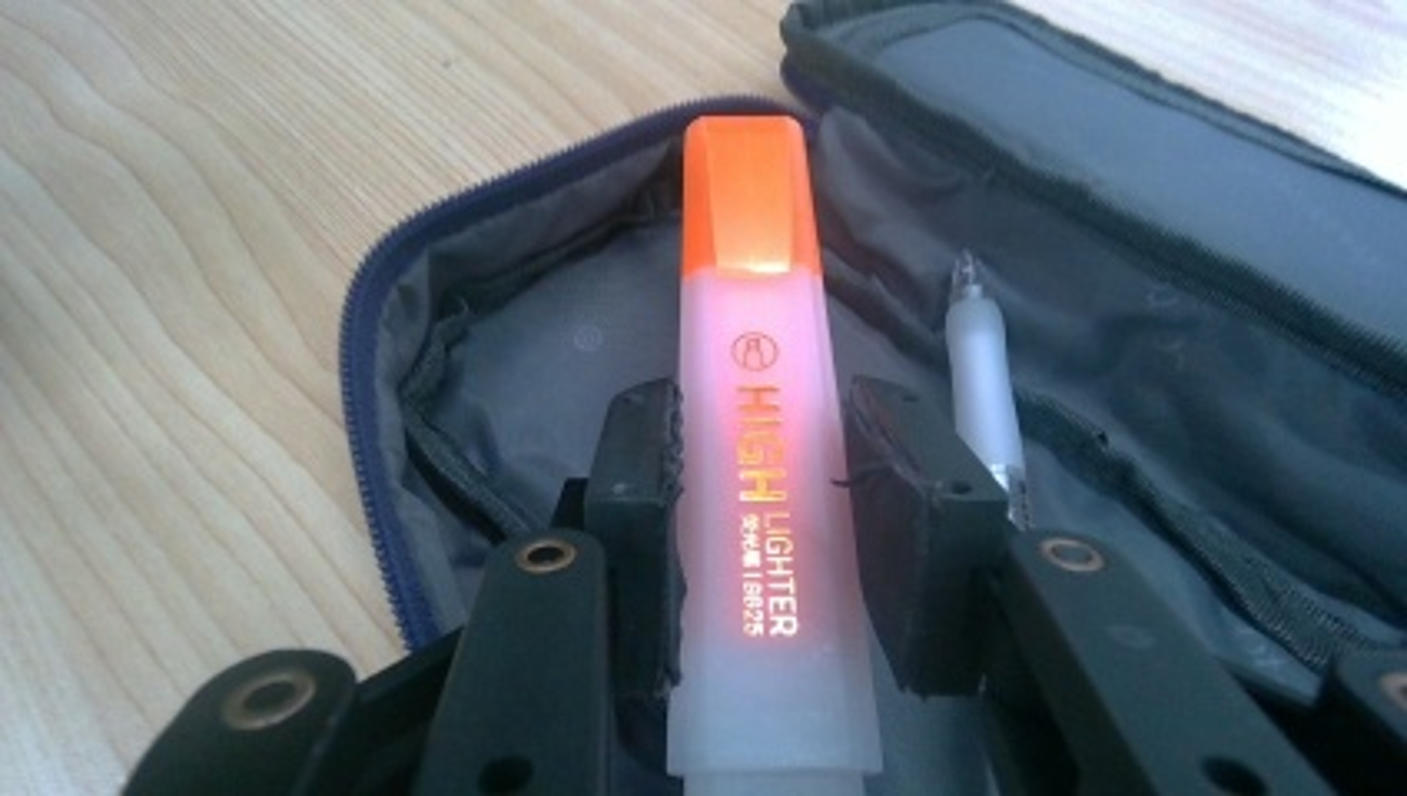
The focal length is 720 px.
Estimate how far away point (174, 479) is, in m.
0.15
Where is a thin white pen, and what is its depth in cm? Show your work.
Location: (983, 389)
Edge pixels: (953, 396), (1009, 387)
Size in pixels = sqrt((1009 - 953)^2 + (396 - 387)^2) = 57 px
Actual size ≈ 1.1 cm
Depth = focal length * actual size / size in pixels = 720 * 1.1 / 57 = 13.9 cm
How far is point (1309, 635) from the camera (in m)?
0.13
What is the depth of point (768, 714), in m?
0.08
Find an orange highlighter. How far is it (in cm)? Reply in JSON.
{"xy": [761, 432], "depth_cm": 9.5}
